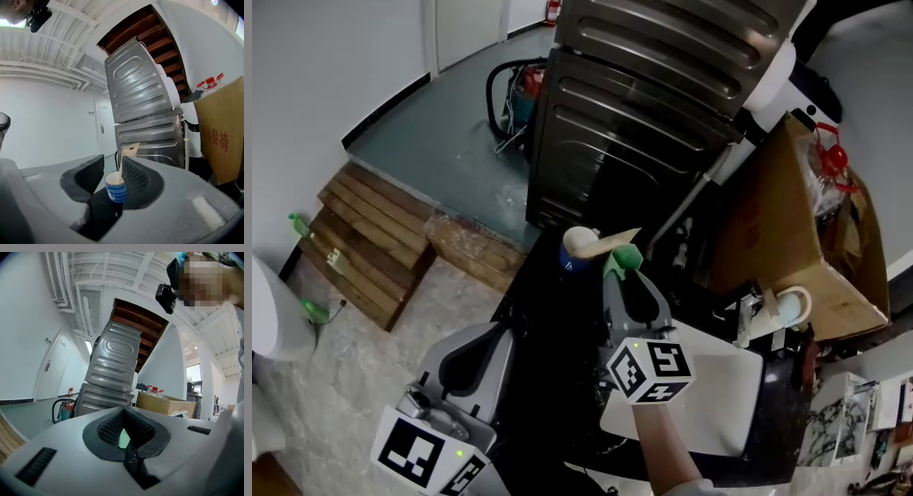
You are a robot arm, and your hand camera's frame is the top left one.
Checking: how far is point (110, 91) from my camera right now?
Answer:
The distance from the camera to point (110, 91) is 67.0 centimetres.
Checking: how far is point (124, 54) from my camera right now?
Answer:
The distance from the camera to point (124, 54) is 56.1 centimetres.
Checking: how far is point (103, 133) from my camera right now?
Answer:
The distance from the camera to point (103, 133) is 234.4 centimetres.
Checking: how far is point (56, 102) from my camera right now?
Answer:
The distance from the camera to point (56, 102) is 128.9 centimetres.
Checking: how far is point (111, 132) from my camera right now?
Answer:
The distance from the camera to point (111, 132) is 266.4 centimetres.
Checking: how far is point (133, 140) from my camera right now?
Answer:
The distance from the camera to point (133, 140) is 54.8 centimetres.
